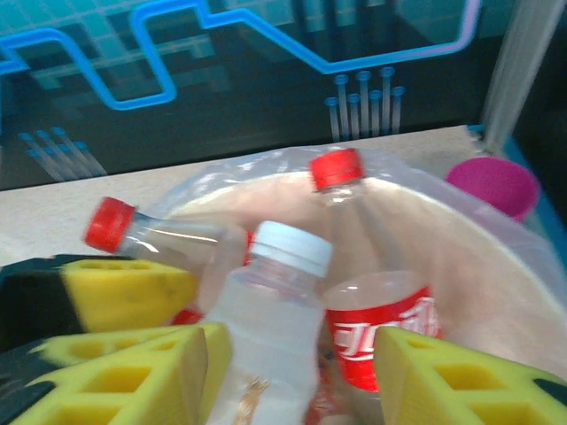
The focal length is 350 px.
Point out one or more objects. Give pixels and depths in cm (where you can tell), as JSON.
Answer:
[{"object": "goblet", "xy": [492, 181], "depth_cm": 36.2}, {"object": "white-capped bottle", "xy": [267, 311]}, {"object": "red-capped bottle", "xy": [340, 177], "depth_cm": 18.5}, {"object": "bin", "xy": [496, 266], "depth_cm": 16.8}]

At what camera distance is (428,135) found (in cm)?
62.2

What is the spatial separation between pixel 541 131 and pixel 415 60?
8.37 inches

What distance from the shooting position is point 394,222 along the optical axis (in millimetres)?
195

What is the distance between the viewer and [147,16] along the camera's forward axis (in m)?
0.492

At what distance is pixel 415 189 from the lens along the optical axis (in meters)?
0.182

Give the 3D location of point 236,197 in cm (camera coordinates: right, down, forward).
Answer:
(-3.0, -1.2, 21.5)

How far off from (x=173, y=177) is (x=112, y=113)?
0.157m

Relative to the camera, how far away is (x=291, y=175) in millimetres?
213

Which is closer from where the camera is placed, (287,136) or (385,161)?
(385,161)

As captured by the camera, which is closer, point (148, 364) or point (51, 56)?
point (148, 364)

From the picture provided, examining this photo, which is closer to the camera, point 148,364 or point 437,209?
point 148,364

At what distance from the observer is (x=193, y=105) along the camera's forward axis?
1.995 ft

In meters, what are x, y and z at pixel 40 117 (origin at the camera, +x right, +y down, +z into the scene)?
(-0.450, -0.182, 0.631)

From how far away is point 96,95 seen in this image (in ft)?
1.950

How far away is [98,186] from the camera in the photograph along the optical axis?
729 mm

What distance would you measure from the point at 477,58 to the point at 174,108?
19.70 inches

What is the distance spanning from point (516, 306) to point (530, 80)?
48.9cm
